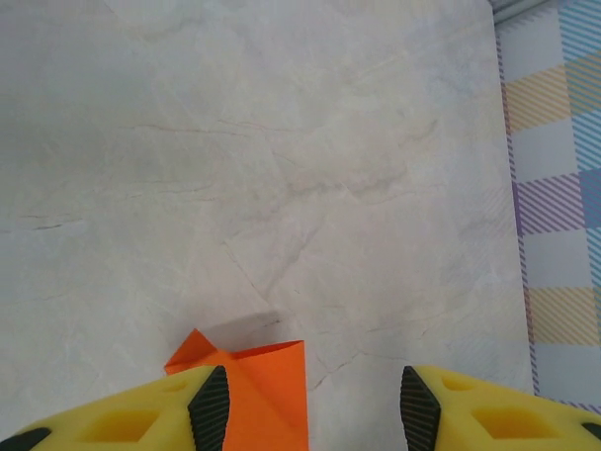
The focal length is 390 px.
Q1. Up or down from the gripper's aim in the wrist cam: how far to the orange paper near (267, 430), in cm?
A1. 10.4 cm down

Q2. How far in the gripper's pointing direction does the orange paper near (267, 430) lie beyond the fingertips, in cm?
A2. 6.8 cm

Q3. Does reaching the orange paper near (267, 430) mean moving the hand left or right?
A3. left

